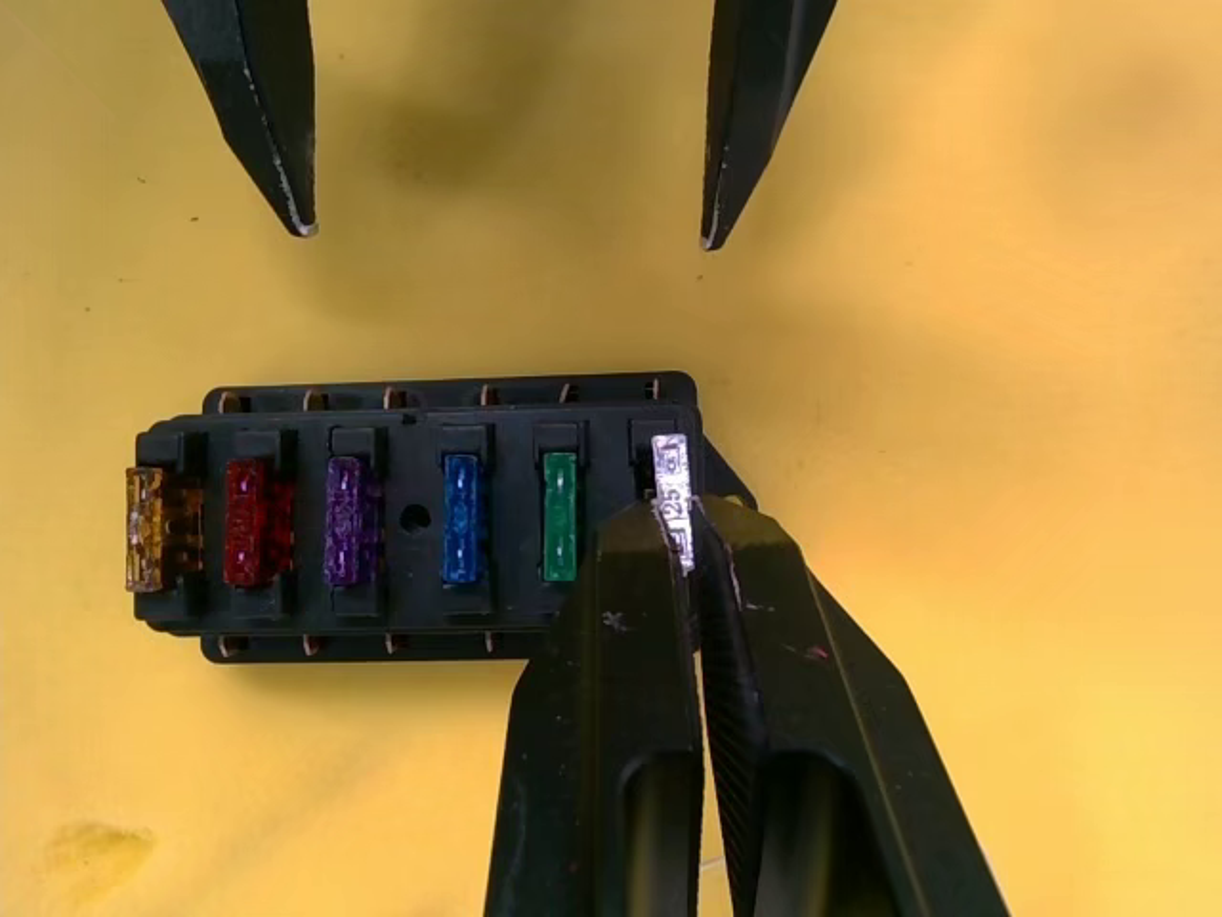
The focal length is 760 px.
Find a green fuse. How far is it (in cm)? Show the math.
Position in the image: (558, 463)
Edge pixels: (560, 453), (560, 581)
Size in pixels = 581 - 453 = 128 px
Actual size ≈ 2.0 cm
Depth = focal length · actual size / size in pixels = 760 · 2.0 / 128 = 11.9 cm
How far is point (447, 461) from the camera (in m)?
0.121
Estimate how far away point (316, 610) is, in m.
0.125
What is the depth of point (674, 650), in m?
0.066
